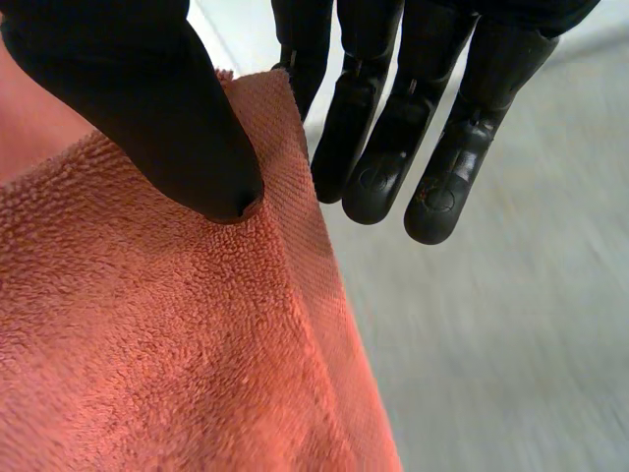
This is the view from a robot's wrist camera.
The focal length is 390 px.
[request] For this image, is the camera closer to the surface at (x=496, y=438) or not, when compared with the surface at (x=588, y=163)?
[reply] yes
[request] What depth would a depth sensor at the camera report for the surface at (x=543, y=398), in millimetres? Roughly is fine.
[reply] 487 millimeters
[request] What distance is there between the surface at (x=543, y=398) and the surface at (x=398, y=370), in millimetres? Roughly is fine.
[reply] 186 millimeters
